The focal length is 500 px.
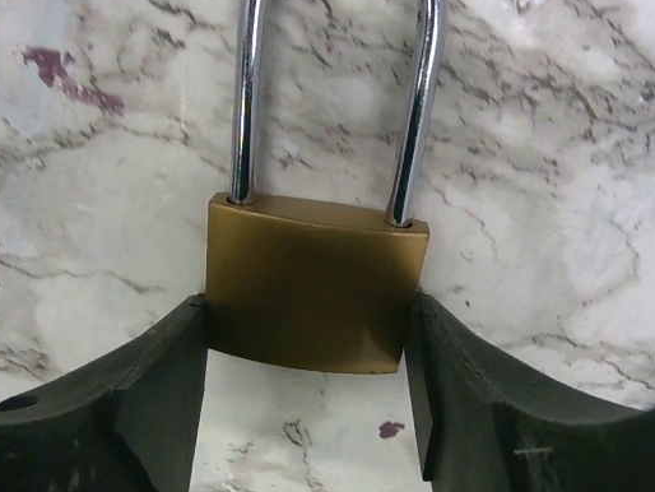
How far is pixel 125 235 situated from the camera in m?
0.143

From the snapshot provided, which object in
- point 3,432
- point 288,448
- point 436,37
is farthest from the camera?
point 288,448

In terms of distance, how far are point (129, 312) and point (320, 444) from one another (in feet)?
0.267

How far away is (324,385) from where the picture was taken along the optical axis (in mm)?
167

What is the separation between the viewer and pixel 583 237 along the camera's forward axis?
14.1 cm

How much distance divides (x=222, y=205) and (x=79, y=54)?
5.0 cm

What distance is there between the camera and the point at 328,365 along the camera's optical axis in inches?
5.57

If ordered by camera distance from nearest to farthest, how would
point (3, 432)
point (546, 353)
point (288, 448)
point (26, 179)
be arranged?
point (3, 432) → point (26, 179) → point (546, 353) → point (288, 448)

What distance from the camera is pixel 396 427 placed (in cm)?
17.6

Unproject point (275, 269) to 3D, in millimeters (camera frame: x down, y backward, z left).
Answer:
(6, -130, 13)

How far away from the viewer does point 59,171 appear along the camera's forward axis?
0.135 metres

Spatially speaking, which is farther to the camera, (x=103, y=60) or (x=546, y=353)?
(x=546, y=353)

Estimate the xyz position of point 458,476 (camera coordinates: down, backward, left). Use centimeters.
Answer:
(4.0, -8.6, -2.3)

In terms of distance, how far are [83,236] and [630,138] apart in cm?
15.2

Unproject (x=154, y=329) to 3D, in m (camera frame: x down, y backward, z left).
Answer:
(0.019, -0.114, 0.039)

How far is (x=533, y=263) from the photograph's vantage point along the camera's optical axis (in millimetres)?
145

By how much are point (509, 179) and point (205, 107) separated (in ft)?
0.269

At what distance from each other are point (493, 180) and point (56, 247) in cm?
12.5

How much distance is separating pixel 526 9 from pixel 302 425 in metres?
0.144

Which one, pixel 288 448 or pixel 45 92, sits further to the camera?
pixel 288 448

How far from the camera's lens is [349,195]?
0.137 m

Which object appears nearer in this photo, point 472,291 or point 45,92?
point 45,92

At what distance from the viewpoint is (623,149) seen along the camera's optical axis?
130mm
